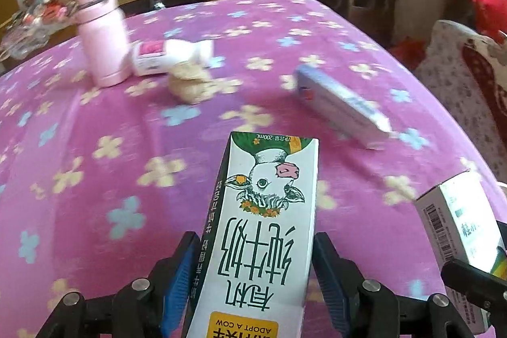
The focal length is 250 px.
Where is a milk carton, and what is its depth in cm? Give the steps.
Pixel: (254, 258)
Edge pixels: (201, 249), (310, 265)
Span in pixels = sqrt((310 - 201)**2 + (265 - 249)**2) = 110 px
Physical span ~ 4.5 cm
Depth = focal length * physical span / span in pixels = 250 * 4.5 / 110 = 10.2 cm
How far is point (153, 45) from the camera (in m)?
0.277
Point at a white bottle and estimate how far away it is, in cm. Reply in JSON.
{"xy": [170, 57], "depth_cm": 28.5}
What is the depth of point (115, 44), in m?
0.262
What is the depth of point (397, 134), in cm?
25.8
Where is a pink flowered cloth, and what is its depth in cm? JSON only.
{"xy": [57, 141], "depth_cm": 24.4}
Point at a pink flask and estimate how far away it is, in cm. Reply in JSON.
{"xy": [99, 36], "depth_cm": 23.7}
